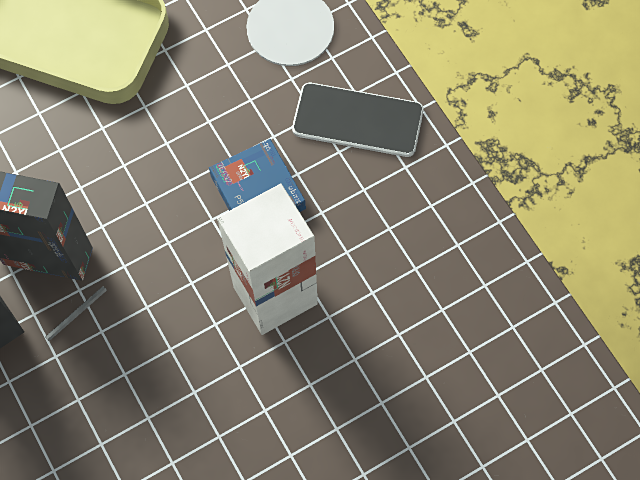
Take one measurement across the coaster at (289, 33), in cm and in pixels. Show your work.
True span ≈ 10.3 cm
Opposite edges: (247, 33), (333, 33)
Span in the image = 333 − 247 = 86 px
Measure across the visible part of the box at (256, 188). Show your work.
True span ≈ 7.9 cm
Opposite edges: (226, 203), (289, 172)
Span in the image = √((289 − 226)² + (203 − 172)²) = 70 px
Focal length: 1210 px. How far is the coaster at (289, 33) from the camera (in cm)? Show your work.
Distance from the camera = focal length × true span / span in the image = 1210 × 10.3 / 86 = 144.9 cm
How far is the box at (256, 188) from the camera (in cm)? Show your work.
Distance from the camera = focal length × true span / span in the image = 1210 × 7.9 / 70 = 136.6 cm
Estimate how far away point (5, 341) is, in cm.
130.7
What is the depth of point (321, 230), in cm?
135.9
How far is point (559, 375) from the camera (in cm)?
129.4
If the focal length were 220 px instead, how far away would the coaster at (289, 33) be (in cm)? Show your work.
Distance from the camera = focal length × true span / span in the image = 220 × 10.3 / 86 = 26.3 cm
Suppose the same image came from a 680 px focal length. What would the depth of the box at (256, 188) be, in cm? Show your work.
Distance from the camera = focal length × true span / span in the image = 680 × 7.9 / 70 = 76.7 cm
